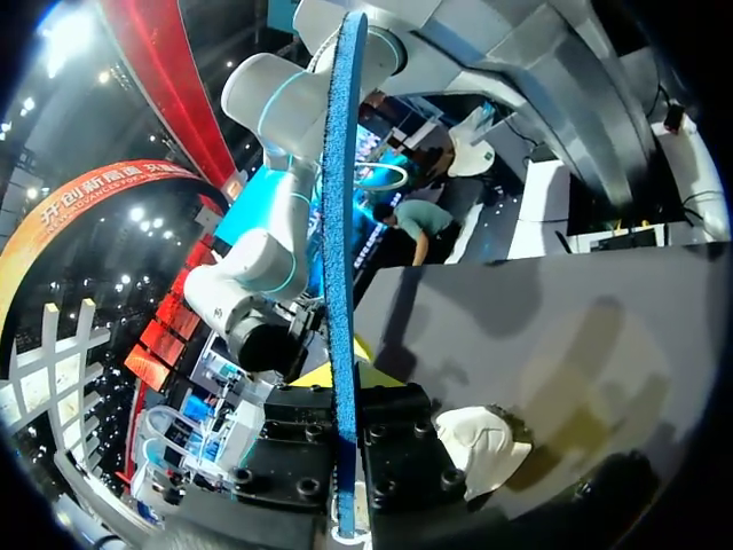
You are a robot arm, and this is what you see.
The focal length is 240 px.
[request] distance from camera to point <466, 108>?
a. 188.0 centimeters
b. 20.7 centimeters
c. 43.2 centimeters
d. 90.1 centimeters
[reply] d
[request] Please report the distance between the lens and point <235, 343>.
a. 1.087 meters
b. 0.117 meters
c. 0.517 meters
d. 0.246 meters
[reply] d
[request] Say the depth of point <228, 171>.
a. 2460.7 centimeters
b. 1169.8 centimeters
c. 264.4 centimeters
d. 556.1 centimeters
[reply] d
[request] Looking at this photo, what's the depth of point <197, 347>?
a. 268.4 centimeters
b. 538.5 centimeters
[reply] b
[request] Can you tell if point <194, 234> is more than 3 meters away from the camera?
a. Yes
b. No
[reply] a
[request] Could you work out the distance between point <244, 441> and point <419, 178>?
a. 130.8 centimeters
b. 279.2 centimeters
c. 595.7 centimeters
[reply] c
